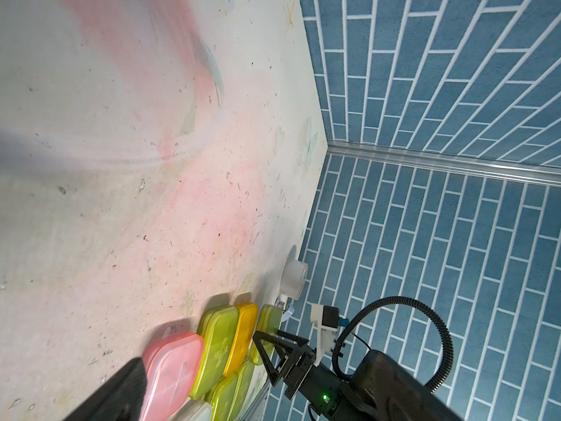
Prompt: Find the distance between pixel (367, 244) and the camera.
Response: ~74.5 centimetres

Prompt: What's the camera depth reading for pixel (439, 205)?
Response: ~71.5 centimetres

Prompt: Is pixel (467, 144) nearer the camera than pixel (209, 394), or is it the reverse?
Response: Pixel (209, 394)

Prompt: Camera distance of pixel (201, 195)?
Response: ~22.0 centimetres

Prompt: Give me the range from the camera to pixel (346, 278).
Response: ~74.4 centimetres

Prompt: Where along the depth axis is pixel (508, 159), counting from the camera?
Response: ~65.1 centimetres

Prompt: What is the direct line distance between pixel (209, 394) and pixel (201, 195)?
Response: ~27.8 centimetres

